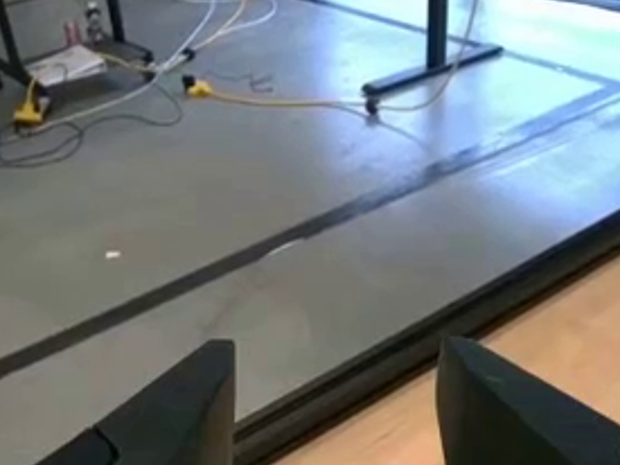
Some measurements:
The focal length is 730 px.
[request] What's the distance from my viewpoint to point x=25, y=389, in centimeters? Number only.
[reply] 169.9
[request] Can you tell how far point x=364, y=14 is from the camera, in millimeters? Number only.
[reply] 4065
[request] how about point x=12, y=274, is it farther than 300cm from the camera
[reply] No.
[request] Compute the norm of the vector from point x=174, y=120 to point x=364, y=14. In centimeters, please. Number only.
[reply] 152.5
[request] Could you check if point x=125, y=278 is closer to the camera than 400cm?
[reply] Yes.
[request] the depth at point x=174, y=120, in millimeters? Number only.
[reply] 3043
